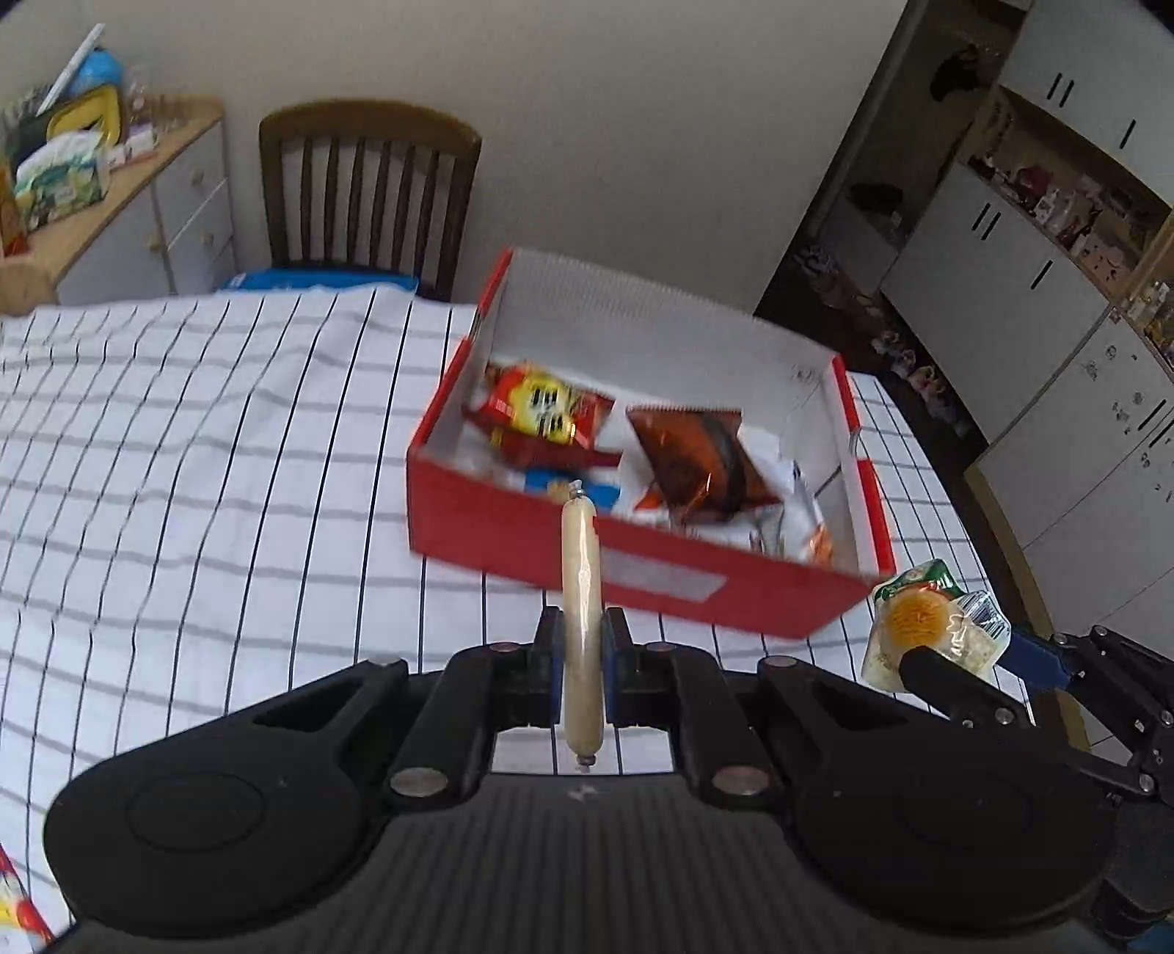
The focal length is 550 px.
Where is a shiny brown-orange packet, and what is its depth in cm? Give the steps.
Position in the image: (698, 463)
Edge pixels: (688, 408), (726, 521)
Size in the image = √((726 − 688)² + (521 − 408)²) = 119 px
True size ≈ 8.2 cm
Depth = focal length × true size ÷ size in the image = 550 × 8.2 ÷ 119 = 37.9 cm
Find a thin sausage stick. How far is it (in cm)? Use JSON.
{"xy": [580, 588], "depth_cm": 13.6}
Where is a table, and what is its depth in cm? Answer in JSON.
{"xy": [184, 470], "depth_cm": 31.7}
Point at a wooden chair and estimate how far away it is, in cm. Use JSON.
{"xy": [370, 120], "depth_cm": 77.7}
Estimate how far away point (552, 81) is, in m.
0.82
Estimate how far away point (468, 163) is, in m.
0.81
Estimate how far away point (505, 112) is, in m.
0.86
